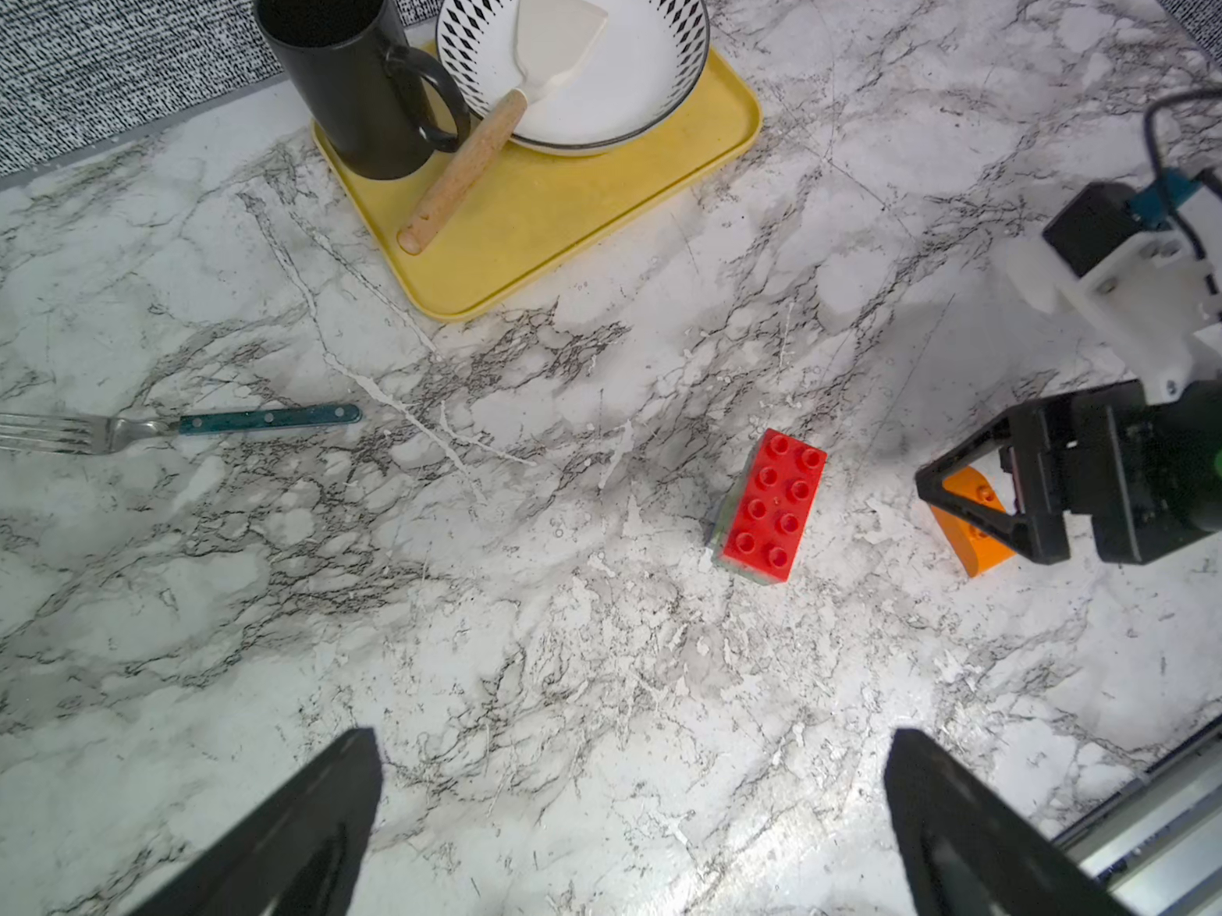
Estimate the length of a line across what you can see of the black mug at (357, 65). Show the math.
Actual size ≈ 7.5 cm
Opposite edges: (304, 99), (405, 36)
Apparent size = √((405 − 304)² + (99 − 36)²) = 119 px
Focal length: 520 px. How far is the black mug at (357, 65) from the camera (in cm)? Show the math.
Depth = focal length × actual size ÷ apparent size = 520 × 7.5 ÷ 119 = 32.8 cm
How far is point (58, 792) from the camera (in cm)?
29.2
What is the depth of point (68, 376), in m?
0.35
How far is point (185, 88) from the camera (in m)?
0.42
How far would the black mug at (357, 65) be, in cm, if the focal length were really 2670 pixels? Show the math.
Depth = focal length × actual size ÷ apparent size = 2670 × 7.5 ÷ 119 = 168.3 cm
